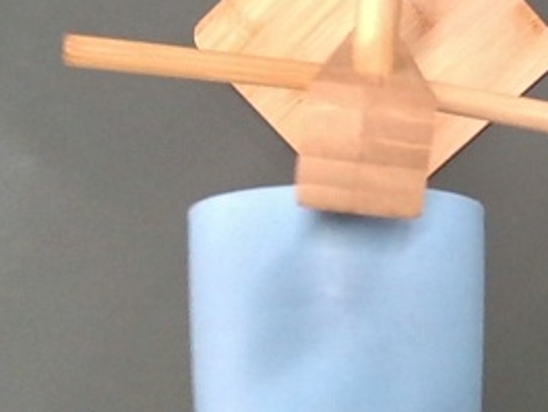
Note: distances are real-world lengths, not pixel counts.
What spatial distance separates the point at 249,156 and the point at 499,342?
7.95 inches

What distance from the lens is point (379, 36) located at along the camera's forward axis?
0.167 meters

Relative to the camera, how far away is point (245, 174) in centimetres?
50.7

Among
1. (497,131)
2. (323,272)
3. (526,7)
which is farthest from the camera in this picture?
(497,131)

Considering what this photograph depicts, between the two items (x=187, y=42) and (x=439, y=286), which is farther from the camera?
(x=187, y=42)

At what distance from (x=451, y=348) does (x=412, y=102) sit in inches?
2.63

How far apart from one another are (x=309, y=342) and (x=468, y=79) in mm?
325

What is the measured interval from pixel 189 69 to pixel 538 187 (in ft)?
1.001

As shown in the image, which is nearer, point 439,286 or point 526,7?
point 439,286

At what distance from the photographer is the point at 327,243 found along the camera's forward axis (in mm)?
175

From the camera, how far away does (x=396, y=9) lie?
16.5cm

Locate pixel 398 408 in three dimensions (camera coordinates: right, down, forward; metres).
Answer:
(0.028, 0.045, 0.180)

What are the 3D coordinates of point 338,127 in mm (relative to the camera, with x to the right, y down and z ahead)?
(12, -15, 148)

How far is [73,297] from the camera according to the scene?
1.778 ft

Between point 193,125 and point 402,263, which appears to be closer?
point 402,263

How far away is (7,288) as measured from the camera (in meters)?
0.546

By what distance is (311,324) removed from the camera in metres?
0.178

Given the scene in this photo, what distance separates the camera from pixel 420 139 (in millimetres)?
147

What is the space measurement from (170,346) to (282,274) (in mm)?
379

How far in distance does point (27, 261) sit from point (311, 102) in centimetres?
42.8

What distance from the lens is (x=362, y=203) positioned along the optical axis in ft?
0.496

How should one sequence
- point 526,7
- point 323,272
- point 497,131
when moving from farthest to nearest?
1. point 497,131
2. point 526,7
3. point 323,272

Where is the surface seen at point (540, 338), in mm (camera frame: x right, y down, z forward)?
(174, 86, 511)
